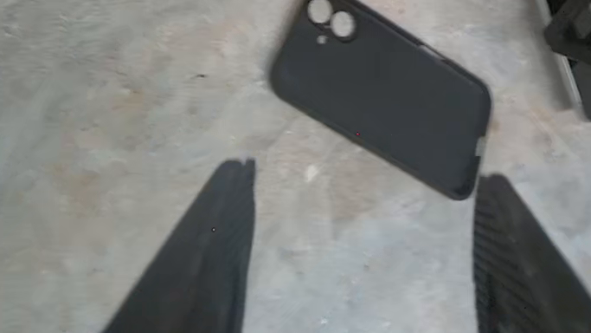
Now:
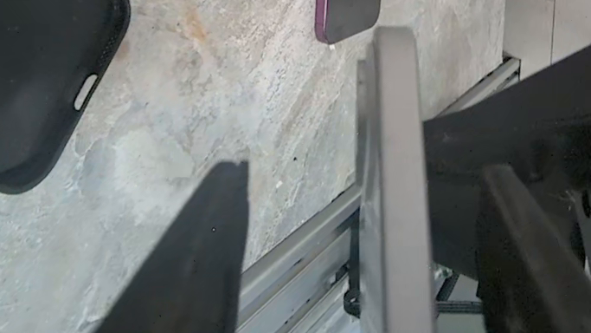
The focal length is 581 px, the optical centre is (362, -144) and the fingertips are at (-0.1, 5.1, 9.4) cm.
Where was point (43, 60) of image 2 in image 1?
[452, 123]
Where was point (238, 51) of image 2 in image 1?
[579, 135]
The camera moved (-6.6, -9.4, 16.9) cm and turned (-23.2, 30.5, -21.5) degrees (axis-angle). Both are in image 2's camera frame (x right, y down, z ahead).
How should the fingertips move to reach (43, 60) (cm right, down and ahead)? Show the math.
Match in image 1: (452, 123)
Lens distortion: small
With the camera's turn undone = (452, 123) rotated by (23.2, -30.5, 21.5) degrees = (77, -163)
Parallax in y = -163 − 60 = -223 px
Pixels from centre = -163 − (-144) = -19 px
Depth = (focal length × move down − pixels from centre × move ahead) / parallax = (581 × (-9.4) − (-19) × 16.9) / (-223) = (-5461.4 − (-321.1)) / (-223) = -5140.3 / (-223) = 23.1 cm
Right of the camera ≈ -12.7 cm
Down from the camera ≈ 7.5 cm
Offset = (right, down, depth) − fingertips = (-12.7, 7.5, 23.1) − (-0.1, 5.1, 9.4) = (-12.6, 2.4, 13.7) cm
Would closing now pinch that exact spot? no
